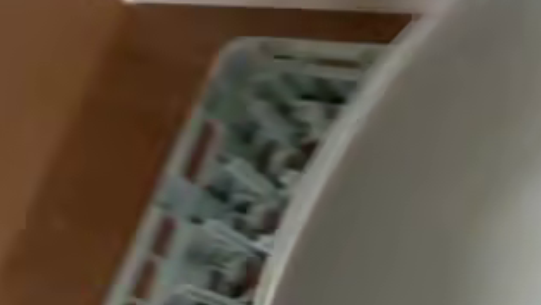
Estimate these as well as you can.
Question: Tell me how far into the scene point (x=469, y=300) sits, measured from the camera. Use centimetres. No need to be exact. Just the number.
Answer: 12

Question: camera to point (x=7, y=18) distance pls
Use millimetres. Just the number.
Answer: 552

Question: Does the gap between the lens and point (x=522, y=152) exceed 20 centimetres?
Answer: nope

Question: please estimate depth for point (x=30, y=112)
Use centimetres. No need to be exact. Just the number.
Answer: 57

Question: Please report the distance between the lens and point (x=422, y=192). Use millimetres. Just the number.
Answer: 111

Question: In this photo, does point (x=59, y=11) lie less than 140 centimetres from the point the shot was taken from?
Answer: yep

